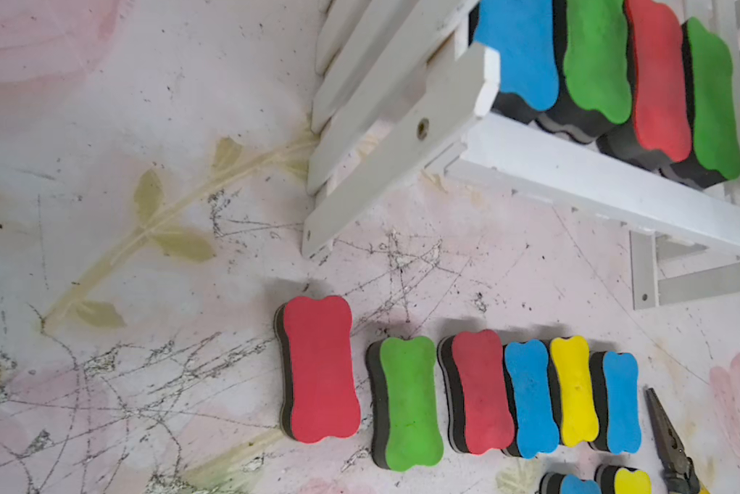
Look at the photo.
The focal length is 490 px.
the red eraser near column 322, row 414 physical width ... 3.5 cm.
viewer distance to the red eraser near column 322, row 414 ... 25.2 cm.
